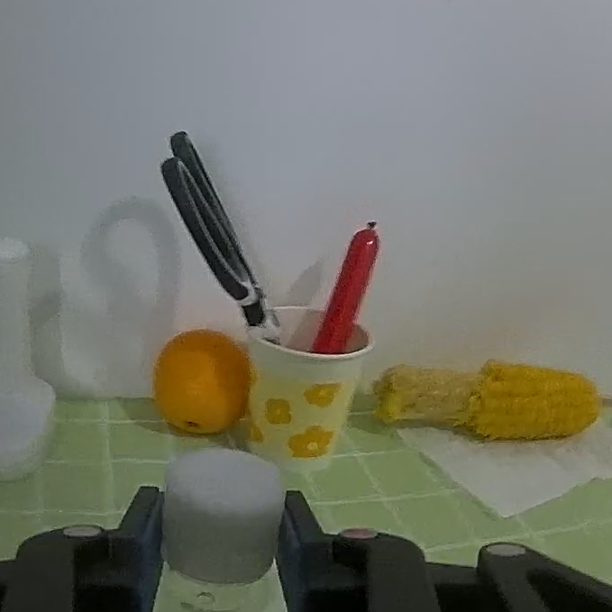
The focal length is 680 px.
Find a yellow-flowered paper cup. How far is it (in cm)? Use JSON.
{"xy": [300, 395], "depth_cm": 35.9}
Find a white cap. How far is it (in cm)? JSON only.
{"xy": [220, 497], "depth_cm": 12.6}
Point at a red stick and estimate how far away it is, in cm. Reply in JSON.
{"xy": [335, 329], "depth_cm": 38.4}
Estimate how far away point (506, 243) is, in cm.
44.7
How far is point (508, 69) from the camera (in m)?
0.399
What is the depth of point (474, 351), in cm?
47.6
